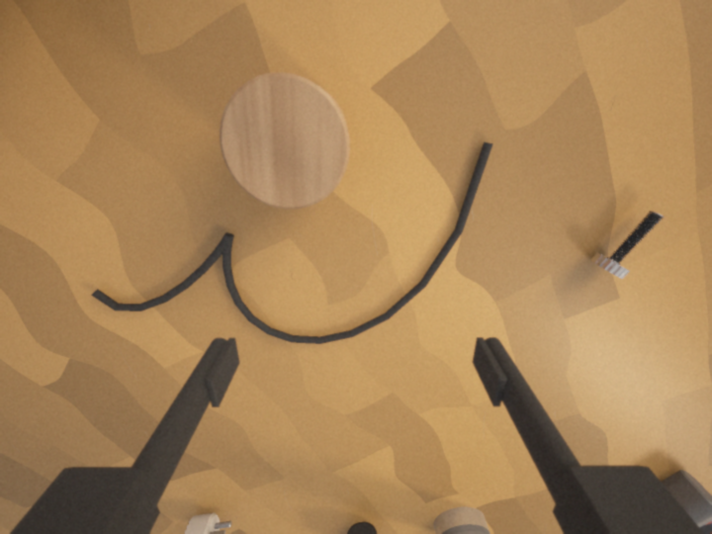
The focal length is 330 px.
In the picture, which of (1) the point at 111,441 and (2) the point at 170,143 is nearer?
(2) the point at 170,143

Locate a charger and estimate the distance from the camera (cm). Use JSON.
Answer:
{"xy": [690, 496], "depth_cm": 29.1}

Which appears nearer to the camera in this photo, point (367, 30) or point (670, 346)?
point (367, 30)

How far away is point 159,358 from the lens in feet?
0.755

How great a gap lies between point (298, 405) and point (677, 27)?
310mm

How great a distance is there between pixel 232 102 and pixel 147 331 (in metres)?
0.173

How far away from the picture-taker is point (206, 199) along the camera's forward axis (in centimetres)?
18.2

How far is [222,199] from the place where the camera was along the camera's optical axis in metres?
0.182

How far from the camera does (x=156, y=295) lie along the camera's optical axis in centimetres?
20.8

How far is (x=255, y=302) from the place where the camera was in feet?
0.698

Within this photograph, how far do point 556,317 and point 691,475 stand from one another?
26.0 cm

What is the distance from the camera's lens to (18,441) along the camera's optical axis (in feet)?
0.860

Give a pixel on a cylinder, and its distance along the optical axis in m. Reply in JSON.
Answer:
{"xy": [285, 140], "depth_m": 0.123}

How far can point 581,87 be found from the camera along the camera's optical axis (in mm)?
164

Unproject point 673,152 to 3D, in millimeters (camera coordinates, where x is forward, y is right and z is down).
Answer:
(180, 172, -62)

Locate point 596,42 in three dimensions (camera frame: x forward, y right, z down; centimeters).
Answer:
(15.6, 11.3, -10.6)

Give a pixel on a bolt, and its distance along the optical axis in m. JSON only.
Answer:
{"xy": [627, 246], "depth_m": 0.191}

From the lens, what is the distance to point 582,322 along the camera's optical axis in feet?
0.753

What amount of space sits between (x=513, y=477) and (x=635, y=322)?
17.9cm

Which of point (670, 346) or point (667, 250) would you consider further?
point (670, 346)
